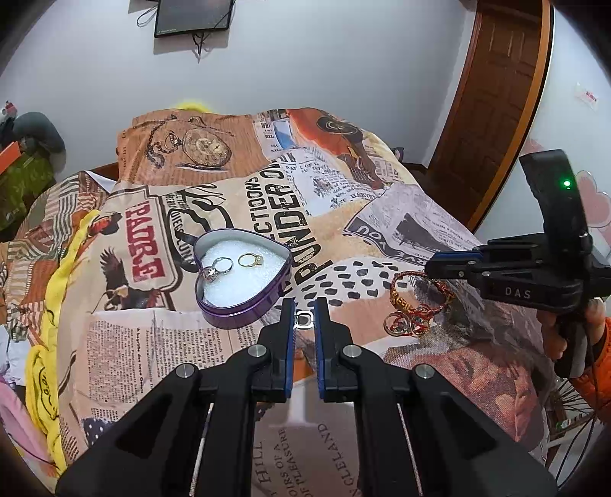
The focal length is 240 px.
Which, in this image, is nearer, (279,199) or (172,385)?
(172,385)

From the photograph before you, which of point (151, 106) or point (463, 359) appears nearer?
point (463, 359)

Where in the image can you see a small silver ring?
(303, 319)

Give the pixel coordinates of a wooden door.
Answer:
(492,107)

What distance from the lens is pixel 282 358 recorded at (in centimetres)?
7.6

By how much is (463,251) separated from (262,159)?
507 mm

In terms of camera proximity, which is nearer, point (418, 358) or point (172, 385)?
point (172, 385)

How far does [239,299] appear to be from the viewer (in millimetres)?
196

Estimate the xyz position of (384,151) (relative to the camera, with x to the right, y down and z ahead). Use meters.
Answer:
(0.252, -0.304, 0.681)

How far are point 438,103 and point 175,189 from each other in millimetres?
2207

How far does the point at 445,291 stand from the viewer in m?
0.21

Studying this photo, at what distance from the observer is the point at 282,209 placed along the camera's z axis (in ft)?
1.03

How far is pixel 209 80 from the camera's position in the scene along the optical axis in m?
0.98

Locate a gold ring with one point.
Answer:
(250, 260)

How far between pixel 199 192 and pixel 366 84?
5.050ft

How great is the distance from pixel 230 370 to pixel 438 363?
162 millimetres

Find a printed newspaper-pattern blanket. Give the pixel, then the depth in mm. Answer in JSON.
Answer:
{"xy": [343, 213], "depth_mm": 302}

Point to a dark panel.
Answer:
(192,15)

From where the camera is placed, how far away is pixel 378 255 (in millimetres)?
248

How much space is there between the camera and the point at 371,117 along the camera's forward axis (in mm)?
1534

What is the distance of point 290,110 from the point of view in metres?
0.74

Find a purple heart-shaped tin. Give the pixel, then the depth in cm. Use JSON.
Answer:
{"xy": [244, 312], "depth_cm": 18.7}

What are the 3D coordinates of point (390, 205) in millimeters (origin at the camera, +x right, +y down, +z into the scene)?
(141, -68, 371)
